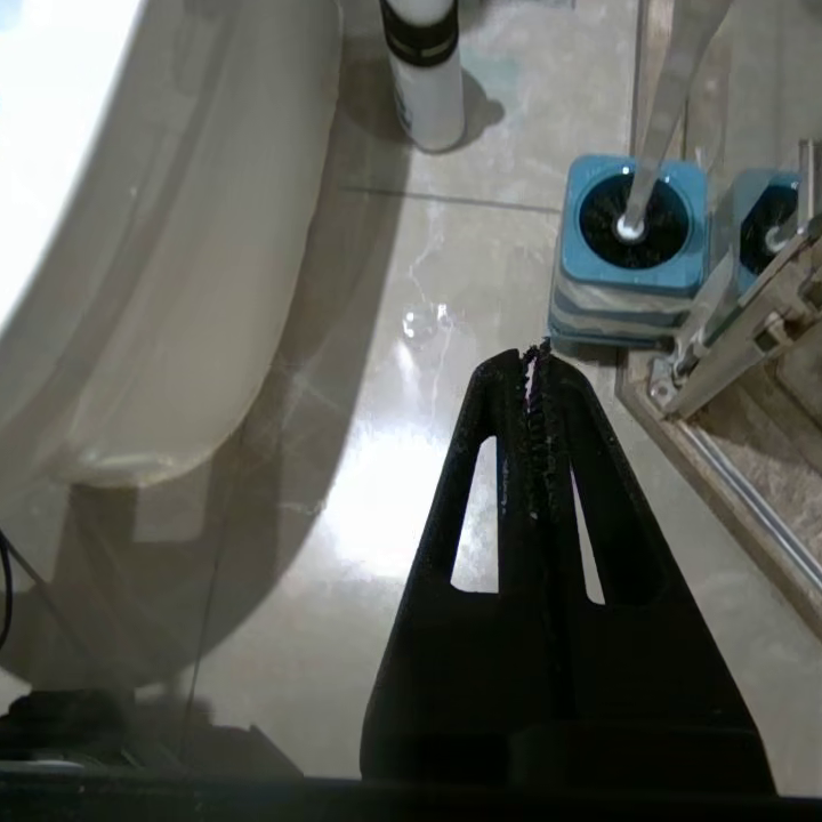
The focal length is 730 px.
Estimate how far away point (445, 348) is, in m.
0.70
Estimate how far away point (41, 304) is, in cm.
30.2
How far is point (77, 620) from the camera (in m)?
0.66
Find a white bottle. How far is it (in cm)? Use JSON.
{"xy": [417, 53], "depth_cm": 60.3}
